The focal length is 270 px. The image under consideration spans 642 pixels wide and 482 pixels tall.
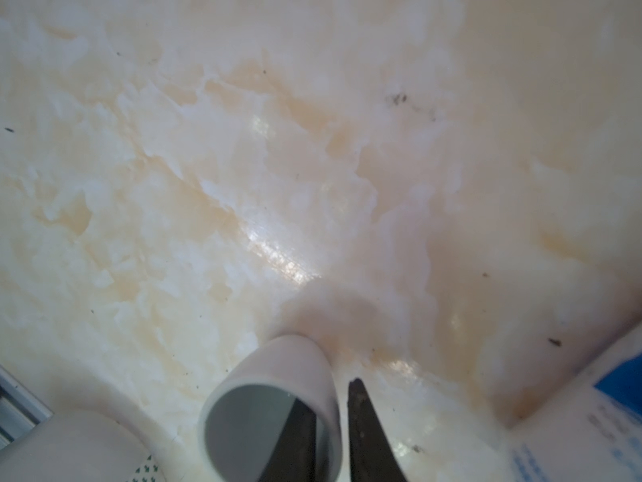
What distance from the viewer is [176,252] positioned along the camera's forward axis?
121 mm

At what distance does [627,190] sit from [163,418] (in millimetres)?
214

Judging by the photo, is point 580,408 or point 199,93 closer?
point 580,408

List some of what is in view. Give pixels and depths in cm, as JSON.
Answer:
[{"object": "dish", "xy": [280, 366], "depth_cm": 8.5}, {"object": "blue-labelled white container", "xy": [634, 401], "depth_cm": 7.0}]

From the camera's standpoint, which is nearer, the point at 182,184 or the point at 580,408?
the point at 580,408

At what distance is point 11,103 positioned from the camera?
0.410 feet

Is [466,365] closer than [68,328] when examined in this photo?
Yes

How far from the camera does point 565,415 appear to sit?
3.14 inches

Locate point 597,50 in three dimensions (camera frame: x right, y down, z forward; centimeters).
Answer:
(7.9, -5.1, 7.4)

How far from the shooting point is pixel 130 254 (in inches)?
5.01

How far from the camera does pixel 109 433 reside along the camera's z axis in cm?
14.7

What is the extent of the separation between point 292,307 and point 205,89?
0.283ft

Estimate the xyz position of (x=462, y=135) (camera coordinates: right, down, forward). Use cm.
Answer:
(4.6, -3.2, 8.6)

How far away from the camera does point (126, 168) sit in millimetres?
118

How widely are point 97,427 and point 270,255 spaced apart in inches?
5.39

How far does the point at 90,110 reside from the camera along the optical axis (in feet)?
0.382

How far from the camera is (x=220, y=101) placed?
0.103 m

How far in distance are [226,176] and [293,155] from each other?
29 mm
